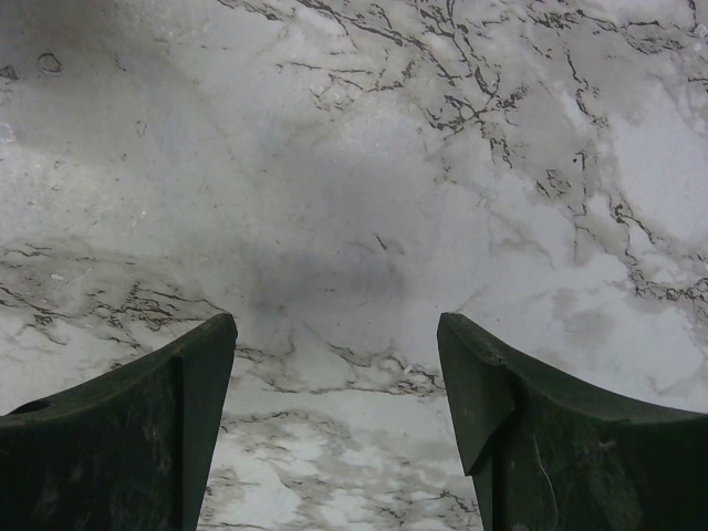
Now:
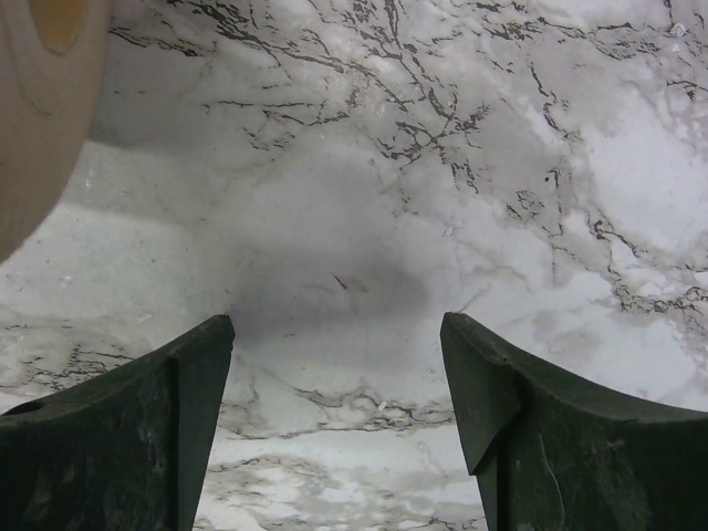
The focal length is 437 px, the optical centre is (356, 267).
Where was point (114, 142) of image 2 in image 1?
[195, 91]
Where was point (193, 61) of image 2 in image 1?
[273, 24]
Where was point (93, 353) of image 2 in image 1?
[150, 291]
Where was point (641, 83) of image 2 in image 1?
[665, 77]
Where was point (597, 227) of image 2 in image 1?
[618, 211]
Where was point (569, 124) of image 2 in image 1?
[598, 110]
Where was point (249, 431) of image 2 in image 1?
[282, 384]
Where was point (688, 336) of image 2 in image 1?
[697, 327]
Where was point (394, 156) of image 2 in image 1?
[440, 127]
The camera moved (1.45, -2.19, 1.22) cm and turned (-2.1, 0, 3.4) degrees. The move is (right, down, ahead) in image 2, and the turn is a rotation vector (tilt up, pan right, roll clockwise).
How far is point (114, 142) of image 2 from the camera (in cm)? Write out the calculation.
Same point in image 1: (195, 91)
Lens distortion: small
With the camera's turn undone = (195, 91) rotated by (2.1, 0, -3.4) degrees = (182, 82)
Disparity in x = 182 − 114 = 68 px
Pixels from centre = 182 − 356 = -174 px
Depth = (focal length × move right − pixels from centre × move ahead) ÷ disparity = (437 × 1.45 − (-174) × 1.22) ÷ 68 = (633.65 − (-212.28)) ÷ 68 = 845.93 ÷ 68 = 12.4 cm
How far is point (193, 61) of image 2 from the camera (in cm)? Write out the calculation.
Same point in image 1: (273, 24)
Lens distortion: small
With the camera's turn undone = (273, 24) rotated by (2.1, 0, -3.4) degrees = (256, 8)
Disparity in x = 256 − 193 = 63 px
Pixels from centre = 256 − 356 = -100 px
Depth = (focal length × move right − pixels from centre × move ahead) ÷ disparity = (437 × 1.45 − (-100) × 1.22) ÷ 63 = (633.65 − (-122)) ÷ 63 = 755.65 ÷ 63 = 12.0 cm
